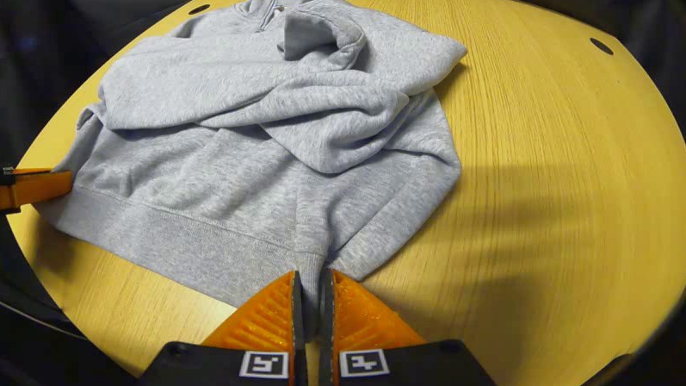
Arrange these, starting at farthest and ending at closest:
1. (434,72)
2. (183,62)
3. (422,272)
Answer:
(183,62), (434,72), (422,272)

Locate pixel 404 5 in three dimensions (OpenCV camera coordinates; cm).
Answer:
(10.1, -30.6, 31.1)

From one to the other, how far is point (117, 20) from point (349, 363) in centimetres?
91.0

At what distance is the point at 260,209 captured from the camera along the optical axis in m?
0.178

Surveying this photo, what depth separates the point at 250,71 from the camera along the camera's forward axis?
7.73 inches

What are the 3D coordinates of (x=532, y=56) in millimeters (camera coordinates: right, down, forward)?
(235, -171, 233)

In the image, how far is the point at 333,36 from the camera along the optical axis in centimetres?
17.0

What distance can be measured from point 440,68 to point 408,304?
19.2cm

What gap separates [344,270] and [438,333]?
73 mm

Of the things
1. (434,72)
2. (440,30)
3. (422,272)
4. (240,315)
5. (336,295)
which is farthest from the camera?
(440,30)

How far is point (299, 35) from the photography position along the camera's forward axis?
0.576 ft

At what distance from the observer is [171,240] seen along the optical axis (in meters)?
0.165

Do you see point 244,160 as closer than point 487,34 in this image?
Yes

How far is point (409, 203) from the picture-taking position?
0.171 m

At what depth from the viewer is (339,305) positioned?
11.5 cm

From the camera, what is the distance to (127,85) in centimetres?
21.3

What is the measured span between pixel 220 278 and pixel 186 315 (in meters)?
0.041

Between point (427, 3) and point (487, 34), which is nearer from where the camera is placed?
point (487, 34)

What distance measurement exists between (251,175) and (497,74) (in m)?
0.256

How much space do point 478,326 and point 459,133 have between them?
15.7 cm

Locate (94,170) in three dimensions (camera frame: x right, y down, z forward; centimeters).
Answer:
(-24.6, -1.7, 19.1)

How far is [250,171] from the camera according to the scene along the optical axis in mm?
182

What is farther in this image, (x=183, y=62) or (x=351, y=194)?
(x=183, y=62)
